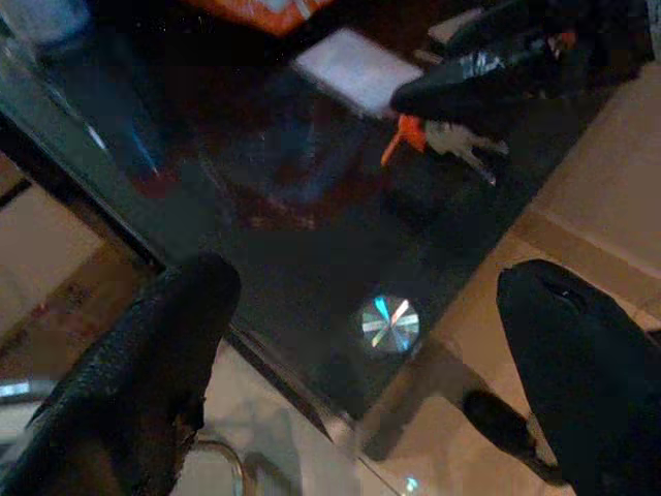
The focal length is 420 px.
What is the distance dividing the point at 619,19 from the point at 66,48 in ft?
1.221

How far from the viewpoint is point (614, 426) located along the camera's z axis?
0.061 m

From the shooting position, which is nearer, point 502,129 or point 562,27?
point 562,27

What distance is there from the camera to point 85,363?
6.1cm

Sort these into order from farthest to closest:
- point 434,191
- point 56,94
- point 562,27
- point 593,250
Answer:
point 593,250 > point 56,94 > point 434,191 > point 562,27

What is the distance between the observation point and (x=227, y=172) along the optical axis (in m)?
0.261

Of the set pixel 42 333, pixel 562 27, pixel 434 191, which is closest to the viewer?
pixel 562 27

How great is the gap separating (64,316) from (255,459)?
15.42 inches

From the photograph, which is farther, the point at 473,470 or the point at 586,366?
the point at 473,470

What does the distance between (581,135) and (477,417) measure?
586mm

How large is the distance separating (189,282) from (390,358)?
14.1 cm

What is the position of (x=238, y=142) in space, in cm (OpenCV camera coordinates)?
(-6.2, -7.3, 27.3)

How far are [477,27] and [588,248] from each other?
2.354ft

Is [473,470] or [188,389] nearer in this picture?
[188,389]

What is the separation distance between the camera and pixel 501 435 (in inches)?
27.22

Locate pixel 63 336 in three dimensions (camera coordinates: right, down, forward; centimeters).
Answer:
(-43.2, 13.1, 66.6)

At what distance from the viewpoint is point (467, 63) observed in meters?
0.180

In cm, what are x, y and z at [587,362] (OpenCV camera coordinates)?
(4.1, 1.7, 6.7)

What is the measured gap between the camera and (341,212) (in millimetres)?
241

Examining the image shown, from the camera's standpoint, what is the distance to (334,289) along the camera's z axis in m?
0.219

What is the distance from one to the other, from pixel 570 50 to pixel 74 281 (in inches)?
27.65

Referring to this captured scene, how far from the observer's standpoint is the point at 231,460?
0.707 m

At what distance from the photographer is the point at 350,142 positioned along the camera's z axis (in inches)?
10.45
